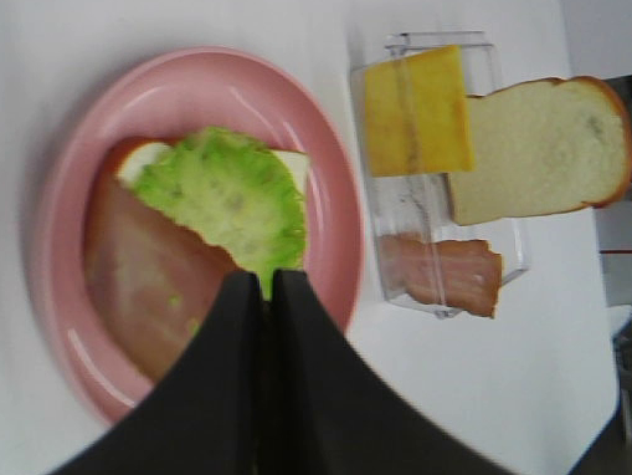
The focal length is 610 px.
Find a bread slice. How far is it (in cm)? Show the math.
Pixel: (551, 138)
Edge pixels: (530, 82), (546, 213)
Size in the image = sqrt((546 - 530)^2 + (213 - 82)^2) = 132 px
True size ≈ 9.8 cm
Depth = focal length * true size / size in the image = 610 * 9.8 / 132 = 45.3 cm
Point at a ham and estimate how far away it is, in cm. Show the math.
Pixel: (471, 269)
Edge pixels: (437, 302), (441, 241)
Size in the image = sqrt((441 - 437)^2 + (302 - 241)^2) = 61 px
True size ≈ 3.9 cm
Depth = focal length * true size / size in the image = 610 * 3.9 / 61 = 39.0 cm
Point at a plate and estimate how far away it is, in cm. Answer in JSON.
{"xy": [184, 91], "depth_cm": 33.3}
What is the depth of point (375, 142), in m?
0.435
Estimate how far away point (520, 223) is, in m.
0.503
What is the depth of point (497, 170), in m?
0.480
